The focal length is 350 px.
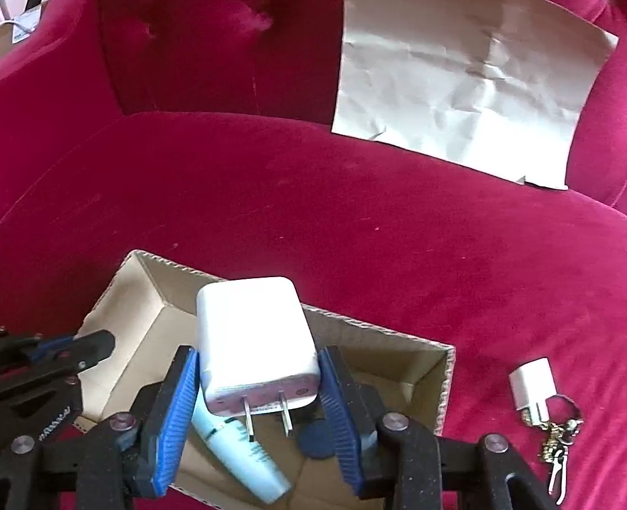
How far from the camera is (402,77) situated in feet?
1.17

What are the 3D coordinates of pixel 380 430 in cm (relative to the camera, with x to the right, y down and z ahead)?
(1.8, 4.2, 7.6)

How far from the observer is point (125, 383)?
21.6 cm

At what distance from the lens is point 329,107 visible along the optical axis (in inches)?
16.26

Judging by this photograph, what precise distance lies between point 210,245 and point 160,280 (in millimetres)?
81

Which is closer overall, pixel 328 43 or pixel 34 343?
pixel 34 343

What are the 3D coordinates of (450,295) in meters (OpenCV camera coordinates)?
(0.114, 0.032, 0.270)

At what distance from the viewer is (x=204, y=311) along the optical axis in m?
0.13

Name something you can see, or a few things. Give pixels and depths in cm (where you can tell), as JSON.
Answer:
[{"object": "red sofa seat", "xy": [322, 212], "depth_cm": 32.5}, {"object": "open cardboard box", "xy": [384, 334], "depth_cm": 18.0}, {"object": "white charger", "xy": [254, 344], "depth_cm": 11.7}, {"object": "keyring", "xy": [541, 395]}]

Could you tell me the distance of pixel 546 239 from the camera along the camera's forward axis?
30.3 cm

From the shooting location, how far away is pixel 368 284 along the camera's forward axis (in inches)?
10.90

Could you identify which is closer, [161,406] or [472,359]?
[161,406]

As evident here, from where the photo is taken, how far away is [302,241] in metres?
0.30

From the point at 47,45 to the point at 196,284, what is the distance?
479 millimetres

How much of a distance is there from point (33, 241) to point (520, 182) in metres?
0.58

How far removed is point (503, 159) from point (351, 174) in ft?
0.63

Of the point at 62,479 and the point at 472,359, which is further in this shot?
the point at 472,359

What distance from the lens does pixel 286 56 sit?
1.280ft
